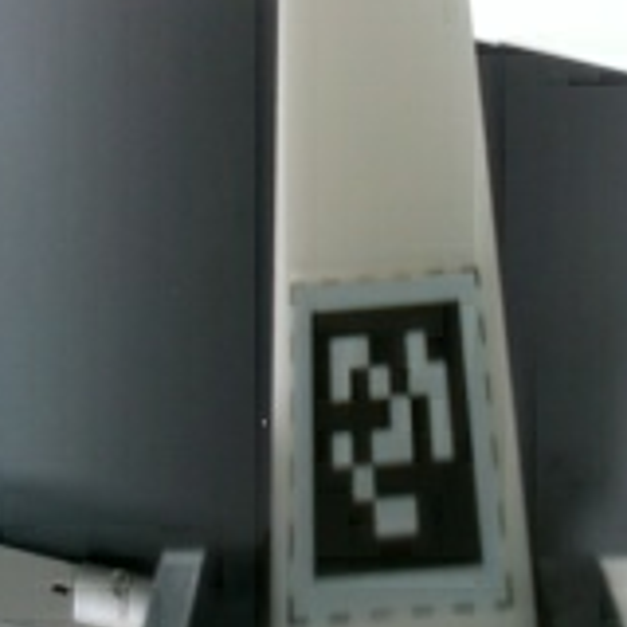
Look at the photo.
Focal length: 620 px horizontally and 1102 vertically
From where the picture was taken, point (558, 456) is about 0.293 m away.
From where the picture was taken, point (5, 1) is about 0.220 m away.
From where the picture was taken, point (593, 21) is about 0.151 m away.
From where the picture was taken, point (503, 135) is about 0.213 m away.
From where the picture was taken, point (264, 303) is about 0.273 m away.
